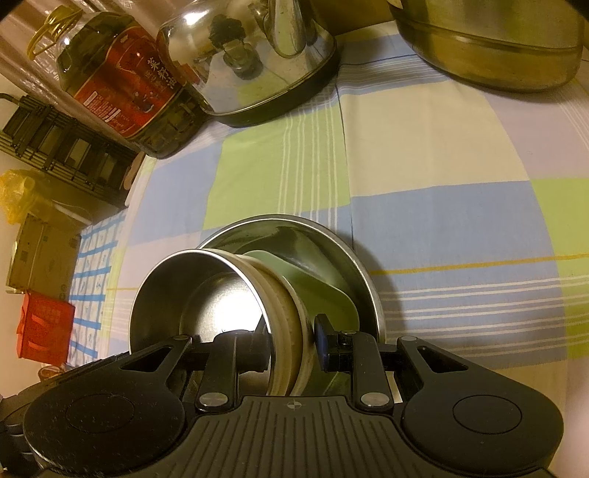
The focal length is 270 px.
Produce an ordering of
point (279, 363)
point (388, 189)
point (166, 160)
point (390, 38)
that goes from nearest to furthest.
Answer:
point (279, 363)
point (388, 189)
point (390, 38)
point (166, 160)

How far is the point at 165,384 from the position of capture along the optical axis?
60 mm

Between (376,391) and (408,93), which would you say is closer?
(376,391)

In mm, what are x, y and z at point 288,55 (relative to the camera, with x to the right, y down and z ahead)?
(-6, -226, 253)

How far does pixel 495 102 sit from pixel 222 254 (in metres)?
0.30

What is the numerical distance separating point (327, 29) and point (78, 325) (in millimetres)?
1416

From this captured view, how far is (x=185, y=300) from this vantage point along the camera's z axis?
0.564 ft

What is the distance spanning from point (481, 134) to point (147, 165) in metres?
0.54

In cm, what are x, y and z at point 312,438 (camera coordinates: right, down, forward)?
(0.4, 3.7, 4.6)

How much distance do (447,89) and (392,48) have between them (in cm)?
12.6

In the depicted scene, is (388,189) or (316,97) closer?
(388,189)

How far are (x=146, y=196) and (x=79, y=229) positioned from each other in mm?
1430

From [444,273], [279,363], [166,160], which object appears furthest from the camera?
[166,160]

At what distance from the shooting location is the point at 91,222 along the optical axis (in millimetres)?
1538

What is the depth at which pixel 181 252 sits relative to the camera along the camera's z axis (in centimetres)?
14.3

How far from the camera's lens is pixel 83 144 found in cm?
155.0

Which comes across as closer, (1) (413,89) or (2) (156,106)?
(1) (413,89)

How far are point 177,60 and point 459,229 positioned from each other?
1.228 feet

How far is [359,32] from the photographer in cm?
33.6

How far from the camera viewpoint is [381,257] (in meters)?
0.21

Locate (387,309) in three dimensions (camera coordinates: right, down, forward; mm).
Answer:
(69, 40, 193)

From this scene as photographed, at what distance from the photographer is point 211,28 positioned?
228 mm

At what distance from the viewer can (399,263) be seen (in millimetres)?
201
